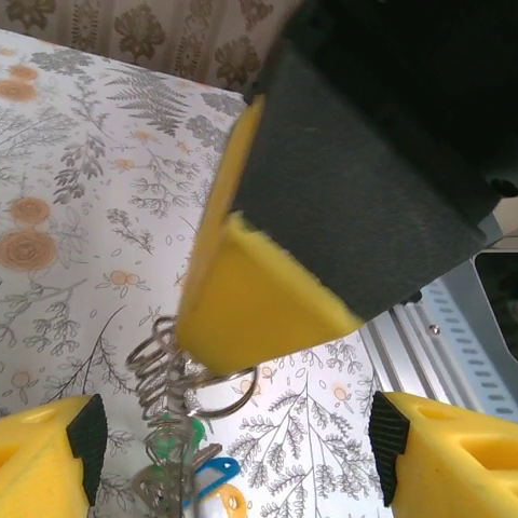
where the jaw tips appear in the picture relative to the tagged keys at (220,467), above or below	above
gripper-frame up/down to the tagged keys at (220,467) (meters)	down 0.13
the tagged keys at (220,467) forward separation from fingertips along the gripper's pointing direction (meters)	0.09
